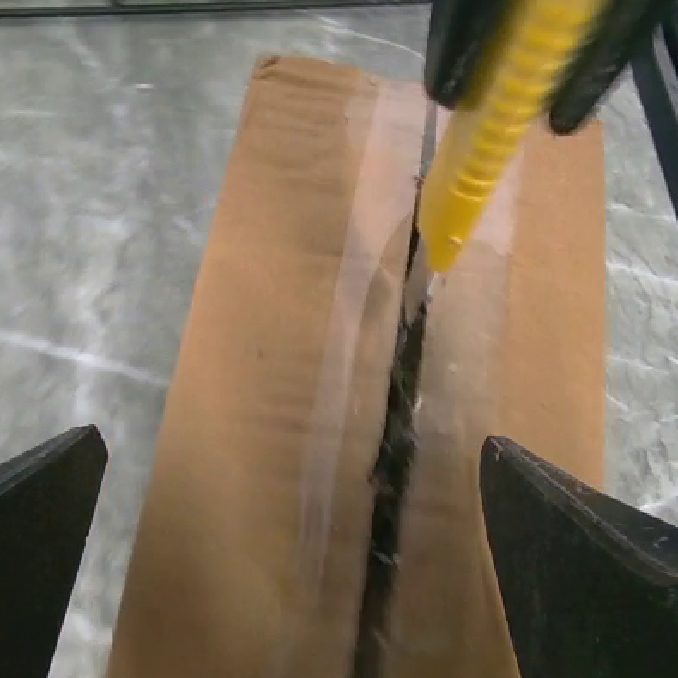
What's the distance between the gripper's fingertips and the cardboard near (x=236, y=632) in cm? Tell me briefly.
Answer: roughly 4.3 centimeters
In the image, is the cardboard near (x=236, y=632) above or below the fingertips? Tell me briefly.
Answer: In the image, the cardboard near (x=236, y=632) is below the fingertips.
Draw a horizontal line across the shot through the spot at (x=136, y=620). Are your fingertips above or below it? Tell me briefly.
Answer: The fingertips appear above the spot at (x=136, y=620) in the shot.
